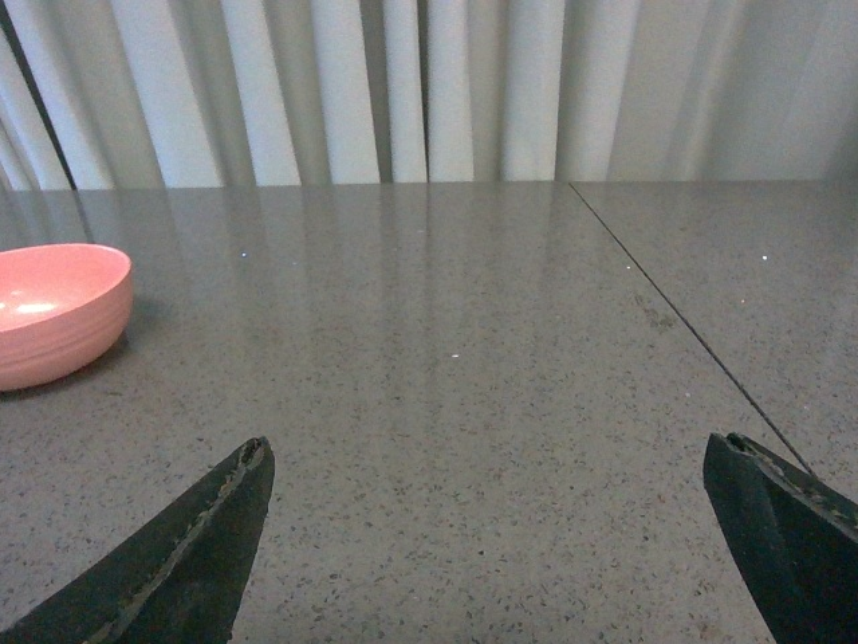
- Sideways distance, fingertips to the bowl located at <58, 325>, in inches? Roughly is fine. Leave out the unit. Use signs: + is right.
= -8
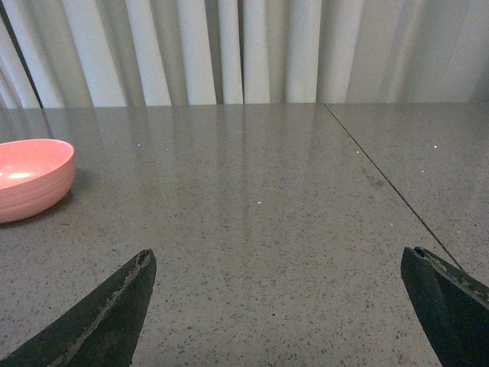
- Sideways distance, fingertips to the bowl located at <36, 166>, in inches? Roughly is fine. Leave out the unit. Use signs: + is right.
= -11
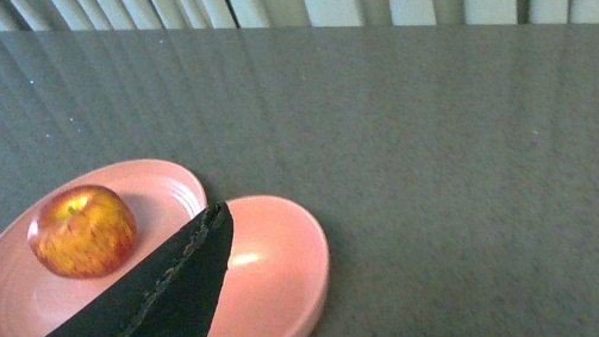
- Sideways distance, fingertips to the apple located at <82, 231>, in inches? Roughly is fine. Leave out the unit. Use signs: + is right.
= -9
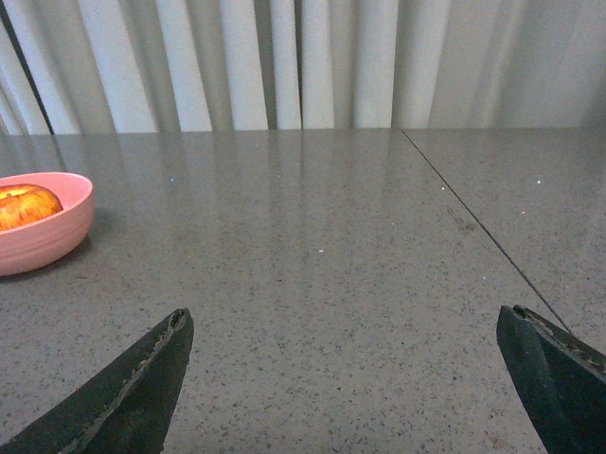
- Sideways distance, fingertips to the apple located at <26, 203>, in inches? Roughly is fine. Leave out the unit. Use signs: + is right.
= -10
